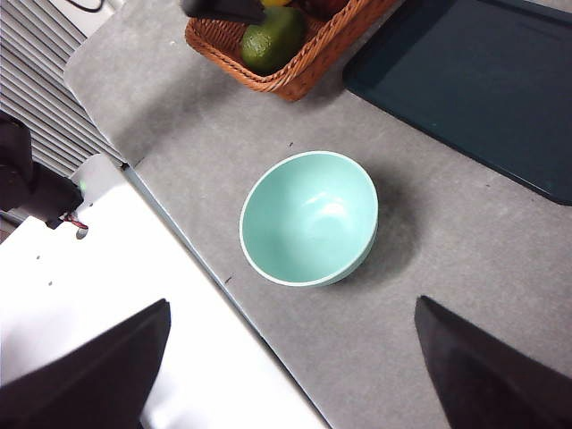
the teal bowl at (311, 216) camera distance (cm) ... 38
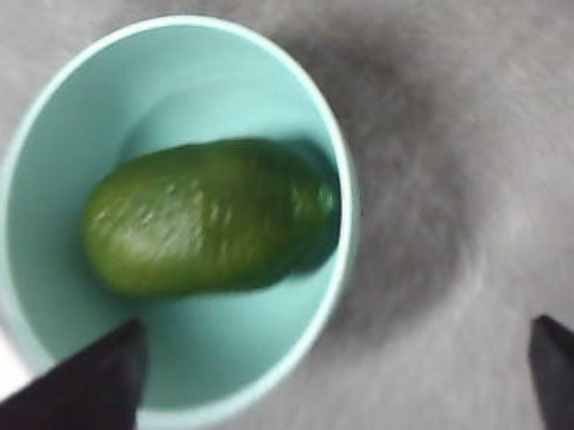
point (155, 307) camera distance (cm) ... 25
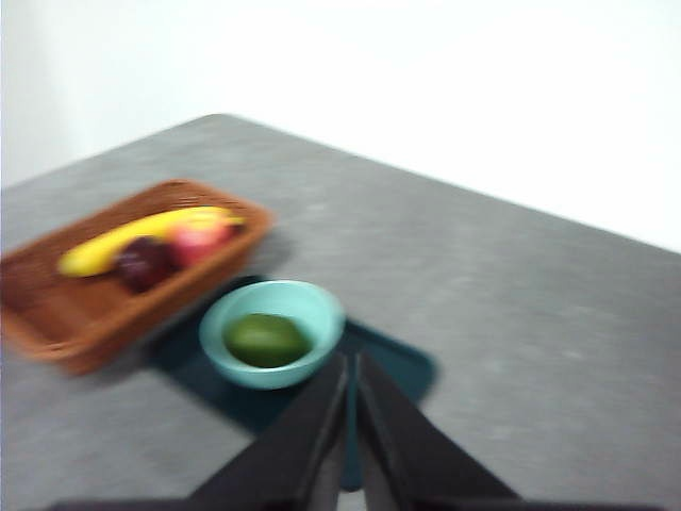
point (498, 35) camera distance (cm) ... 66
